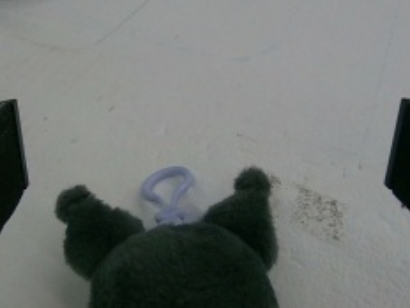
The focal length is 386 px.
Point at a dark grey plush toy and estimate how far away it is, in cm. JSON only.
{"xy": [183, 262], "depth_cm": 12.3}
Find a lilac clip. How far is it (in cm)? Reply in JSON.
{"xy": [168, 191], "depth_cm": 20.1}
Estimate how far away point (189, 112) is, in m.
0.242
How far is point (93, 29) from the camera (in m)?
0.329
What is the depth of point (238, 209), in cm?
15.5
